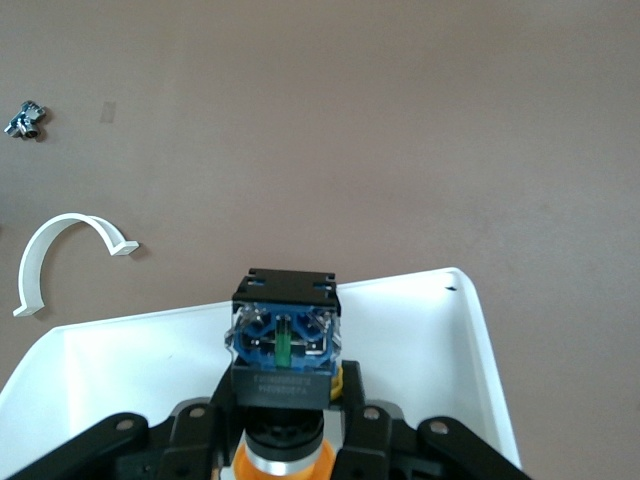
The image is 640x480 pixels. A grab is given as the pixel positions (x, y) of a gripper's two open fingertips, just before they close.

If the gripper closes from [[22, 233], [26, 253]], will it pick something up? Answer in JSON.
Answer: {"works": false, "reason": "misses"}

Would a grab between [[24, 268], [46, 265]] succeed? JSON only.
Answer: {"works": true}

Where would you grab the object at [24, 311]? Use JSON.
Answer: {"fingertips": [[63, 211], [69, 232]]}

